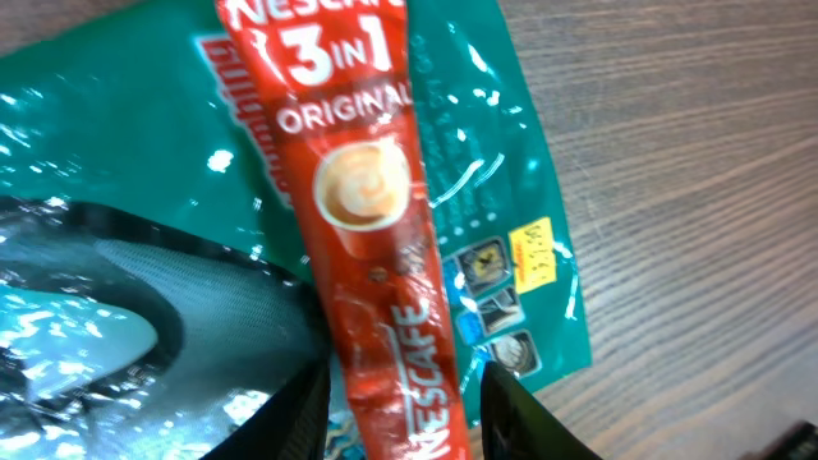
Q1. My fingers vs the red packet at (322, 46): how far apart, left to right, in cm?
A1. 1.5 left

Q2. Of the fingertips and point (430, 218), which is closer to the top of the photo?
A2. point (430, 218)

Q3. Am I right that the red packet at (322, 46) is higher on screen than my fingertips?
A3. yes

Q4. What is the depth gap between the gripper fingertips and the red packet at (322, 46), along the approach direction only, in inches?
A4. 0.5

